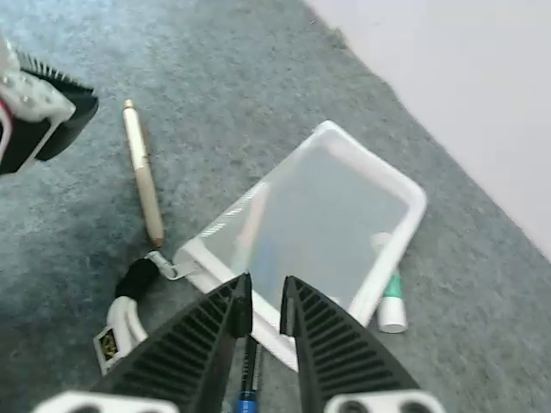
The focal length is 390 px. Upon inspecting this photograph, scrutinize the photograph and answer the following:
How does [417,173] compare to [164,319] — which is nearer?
[164,319]

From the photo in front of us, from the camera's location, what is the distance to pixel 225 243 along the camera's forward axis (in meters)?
0.294

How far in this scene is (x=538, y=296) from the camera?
0.381m

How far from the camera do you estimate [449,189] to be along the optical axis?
16.69 inches

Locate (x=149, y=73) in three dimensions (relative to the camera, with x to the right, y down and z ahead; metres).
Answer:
(-0.129, -0.128, 0.374)

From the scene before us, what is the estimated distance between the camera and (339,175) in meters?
0.377

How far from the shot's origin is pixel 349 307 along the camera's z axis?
0.301m

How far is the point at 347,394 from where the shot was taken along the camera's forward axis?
78mm

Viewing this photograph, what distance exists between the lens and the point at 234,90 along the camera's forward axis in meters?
0.402

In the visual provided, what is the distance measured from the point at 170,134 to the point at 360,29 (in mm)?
303

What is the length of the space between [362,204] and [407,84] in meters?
0.197

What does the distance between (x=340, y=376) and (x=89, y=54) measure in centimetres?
38.1

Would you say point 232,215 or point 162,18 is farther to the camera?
point 162,18

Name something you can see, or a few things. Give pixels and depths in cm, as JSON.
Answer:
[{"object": "blue pen", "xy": [248, 374], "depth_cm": 24.8}]

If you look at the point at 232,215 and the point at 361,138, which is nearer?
the point at 232,215

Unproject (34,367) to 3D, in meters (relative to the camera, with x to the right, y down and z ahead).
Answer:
(-0.141, 0.090, 0.218)

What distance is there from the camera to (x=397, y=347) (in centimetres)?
29.8

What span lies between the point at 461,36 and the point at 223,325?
1.404 ft
